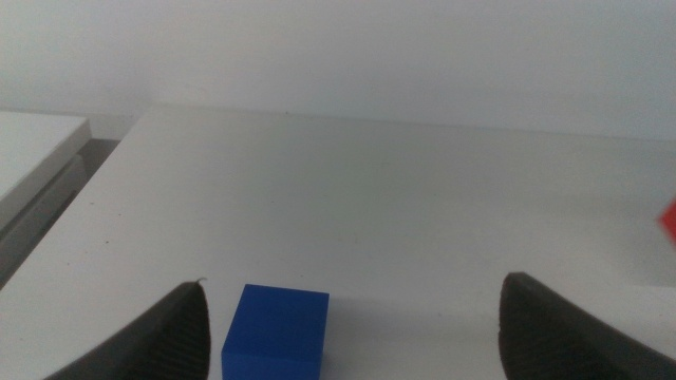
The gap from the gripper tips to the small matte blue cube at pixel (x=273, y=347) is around 14.6 cm.
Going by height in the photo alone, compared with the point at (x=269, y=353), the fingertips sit higher.
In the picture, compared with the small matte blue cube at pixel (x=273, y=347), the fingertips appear higher.
